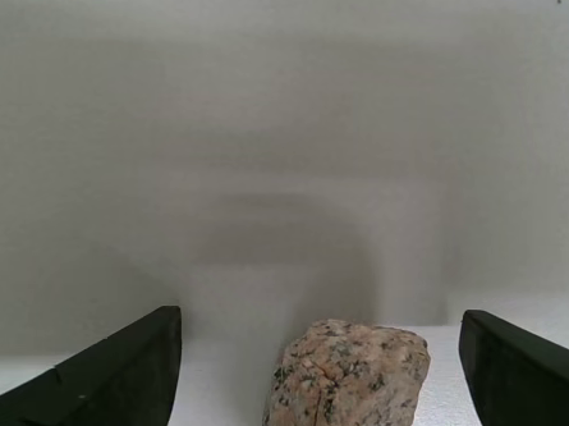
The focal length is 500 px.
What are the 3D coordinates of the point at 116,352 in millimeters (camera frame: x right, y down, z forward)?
(-27, 23, 79)

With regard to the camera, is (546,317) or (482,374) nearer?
(482,374)

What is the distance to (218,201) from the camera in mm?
109

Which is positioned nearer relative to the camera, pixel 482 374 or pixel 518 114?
pixel 482 374

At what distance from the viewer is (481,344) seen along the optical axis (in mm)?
95

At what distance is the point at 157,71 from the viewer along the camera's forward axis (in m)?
0.106

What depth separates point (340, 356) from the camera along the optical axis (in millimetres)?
77

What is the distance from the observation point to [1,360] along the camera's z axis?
0.104m

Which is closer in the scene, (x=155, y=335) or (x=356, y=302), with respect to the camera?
(x=155, y=335)

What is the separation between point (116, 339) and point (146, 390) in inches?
0.41

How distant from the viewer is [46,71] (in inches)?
4.08

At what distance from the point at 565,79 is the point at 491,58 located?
0.021 m

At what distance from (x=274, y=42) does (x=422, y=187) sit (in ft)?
0.153

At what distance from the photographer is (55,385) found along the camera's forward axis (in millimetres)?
67

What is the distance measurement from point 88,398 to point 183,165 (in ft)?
0.184

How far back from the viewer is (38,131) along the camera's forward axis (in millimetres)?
104

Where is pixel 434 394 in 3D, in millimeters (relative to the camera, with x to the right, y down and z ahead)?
(36, 44, 119)

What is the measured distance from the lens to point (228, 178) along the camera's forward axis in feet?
0.358

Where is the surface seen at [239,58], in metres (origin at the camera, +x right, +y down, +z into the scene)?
(-0.010, -0.033, 0.109)

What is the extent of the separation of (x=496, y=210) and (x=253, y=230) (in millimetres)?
59

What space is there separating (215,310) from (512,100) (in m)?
0.086
